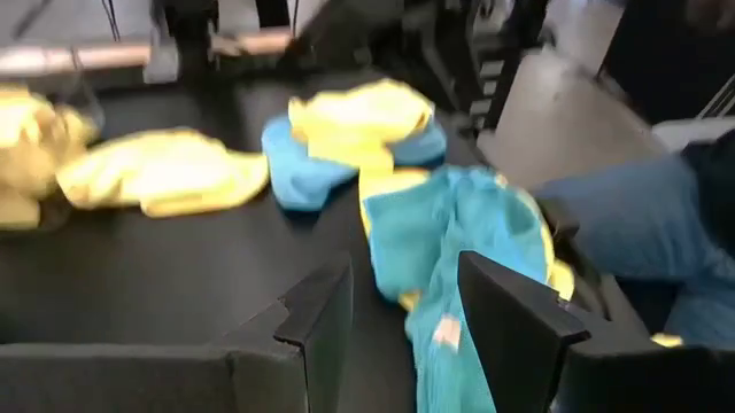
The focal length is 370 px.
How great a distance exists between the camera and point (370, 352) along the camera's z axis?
324 millimetres

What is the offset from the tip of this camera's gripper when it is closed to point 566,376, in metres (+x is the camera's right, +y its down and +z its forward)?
(0.020, 0.007, -0.053)

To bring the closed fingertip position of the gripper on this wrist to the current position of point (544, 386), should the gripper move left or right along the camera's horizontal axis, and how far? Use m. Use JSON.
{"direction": "right", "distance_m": 0.020}

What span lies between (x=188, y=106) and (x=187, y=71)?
3.17 inches

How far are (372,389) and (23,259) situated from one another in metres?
0.372

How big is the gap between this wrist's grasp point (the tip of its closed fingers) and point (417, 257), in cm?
23.8

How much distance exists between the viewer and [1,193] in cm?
37.0

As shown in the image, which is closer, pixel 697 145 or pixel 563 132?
pixel 697 145

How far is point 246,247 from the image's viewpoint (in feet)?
1.292

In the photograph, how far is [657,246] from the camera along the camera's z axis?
707 millimetres

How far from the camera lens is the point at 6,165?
0.352 m

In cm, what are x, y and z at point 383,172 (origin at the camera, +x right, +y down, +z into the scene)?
(1.5, -4.6, 45.7)

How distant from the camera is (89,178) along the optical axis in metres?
0.401

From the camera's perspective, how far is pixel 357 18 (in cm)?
22.8

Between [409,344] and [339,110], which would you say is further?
[339,110]

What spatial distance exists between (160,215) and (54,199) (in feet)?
0.385

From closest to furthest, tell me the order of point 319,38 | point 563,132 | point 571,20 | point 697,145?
point 319,38 → point 697,145 → point 563,132 → point 571,20

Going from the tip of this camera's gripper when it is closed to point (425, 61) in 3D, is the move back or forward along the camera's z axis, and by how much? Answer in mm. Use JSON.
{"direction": "forward", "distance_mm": 155}

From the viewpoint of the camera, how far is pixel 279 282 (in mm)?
367

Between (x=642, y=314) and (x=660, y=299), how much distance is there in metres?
0.050

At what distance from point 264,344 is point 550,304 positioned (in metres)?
0.053

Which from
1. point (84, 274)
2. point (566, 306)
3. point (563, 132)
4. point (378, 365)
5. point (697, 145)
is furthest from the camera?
point (563, 132)

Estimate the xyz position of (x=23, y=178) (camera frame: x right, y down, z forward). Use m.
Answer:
(-0.347, -0.032, 0.368)

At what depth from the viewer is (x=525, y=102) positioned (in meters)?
2.126

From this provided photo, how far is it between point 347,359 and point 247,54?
539 millimetres

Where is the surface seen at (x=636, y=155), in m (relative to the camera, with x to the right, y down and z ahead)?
(1.326, -0.273, 1.835)

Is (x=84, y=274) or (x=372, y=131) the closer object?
(x=84, y=274)
